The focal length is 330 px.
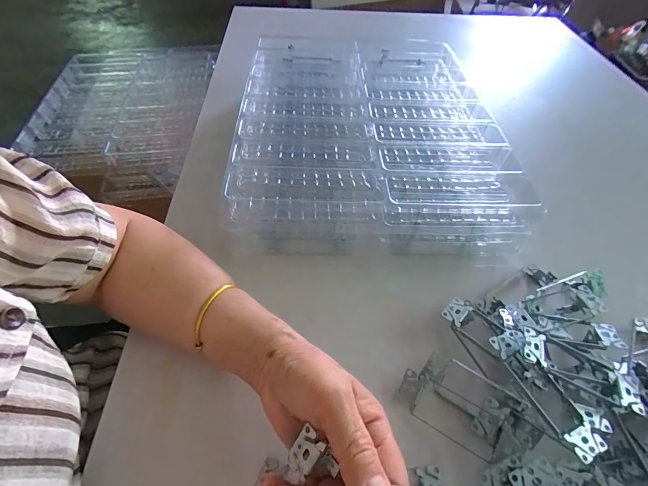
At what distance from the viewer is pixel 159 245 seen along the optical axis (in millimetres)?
320

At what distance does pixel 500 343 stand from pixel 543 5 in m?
2.549

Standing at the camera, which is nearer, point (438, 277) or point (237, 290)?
point (237, 290)

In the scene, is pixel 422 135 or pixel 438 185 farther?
pixel 422 135

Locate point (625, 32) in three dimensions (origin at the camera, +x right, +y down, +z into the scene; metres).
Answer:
(1.411, -0.986, 1.563)

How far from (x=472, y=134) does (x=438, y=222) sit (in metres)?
0.176

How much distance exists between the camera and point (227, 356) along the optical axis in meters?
0.283

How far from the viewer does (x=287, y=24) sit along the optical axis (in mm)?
849

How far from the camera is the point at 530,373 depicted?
30.2 centimetres

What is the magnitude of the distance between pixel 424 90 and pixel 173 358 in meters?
0.508

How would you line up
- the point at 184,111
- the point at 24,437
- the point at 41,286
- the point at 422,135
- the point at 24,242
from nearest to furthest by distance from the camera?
the point at 24,437 < the point at 24,242 < the point at 41,286 < the point at 422,135 < the point at 184,111

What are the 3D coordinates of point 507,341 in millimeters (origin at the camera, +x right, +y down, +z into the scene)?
(172, 93, 314)

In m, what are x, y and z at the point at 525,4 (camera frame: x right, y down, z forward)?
(1.194, -1.414, 1.983)

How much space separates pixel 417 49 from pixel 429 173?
290 millimetres

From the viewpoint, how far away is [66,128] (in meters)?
0.696

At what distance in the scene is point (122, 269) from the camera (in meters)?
0.313

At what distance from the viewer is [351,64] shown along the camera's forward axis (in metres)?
0.562

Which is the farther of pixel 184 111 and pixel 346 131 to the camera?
pixel 184 111

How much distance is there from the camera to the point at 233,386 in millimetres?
308

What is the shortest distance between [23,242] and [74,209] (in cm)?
4.3

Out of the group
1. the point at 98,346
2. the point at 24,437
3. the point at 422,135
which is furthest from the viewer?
the point at 422,135

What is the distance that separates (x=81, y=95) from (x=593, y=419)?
40.47 inches

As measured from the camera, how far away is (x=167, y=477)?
0.268m
